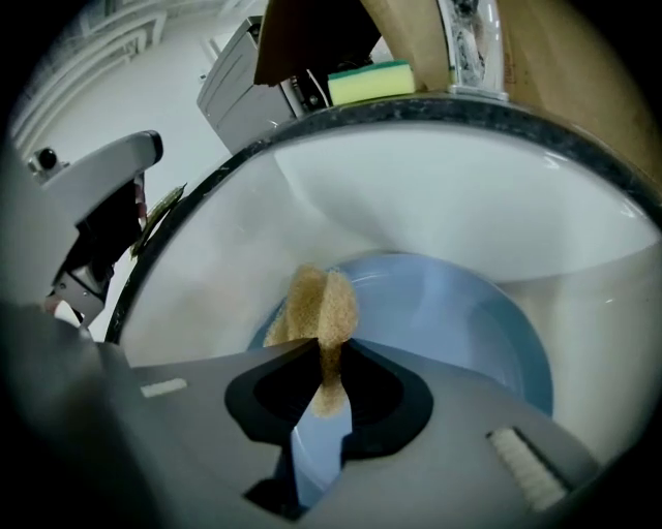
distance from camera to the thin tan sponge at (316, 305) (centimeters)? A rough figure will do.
11

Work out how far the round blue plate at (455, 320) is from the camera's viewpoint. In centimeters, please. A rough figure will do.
12

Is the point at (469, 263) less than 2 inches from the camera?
no

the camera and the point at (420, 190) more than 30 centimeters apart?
no

